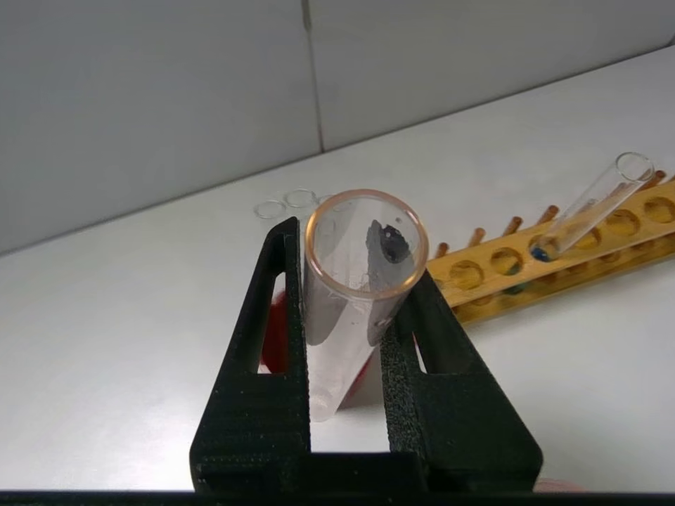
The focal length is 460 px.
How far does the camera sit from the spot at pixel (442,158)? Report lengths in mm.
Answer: 471 millimetres
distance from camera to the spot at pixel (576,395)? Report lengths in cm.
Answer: 37.0 centimetres
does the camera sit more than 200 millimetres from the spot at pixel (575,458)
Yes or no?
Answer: yes
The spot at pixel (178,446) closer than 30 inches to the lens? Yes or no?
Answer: yes
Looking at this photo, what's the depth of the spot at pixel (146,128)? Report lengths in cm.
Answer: 37.6 centimetres
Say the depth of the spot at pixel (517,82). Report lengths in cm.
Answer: 49.1 centimetres
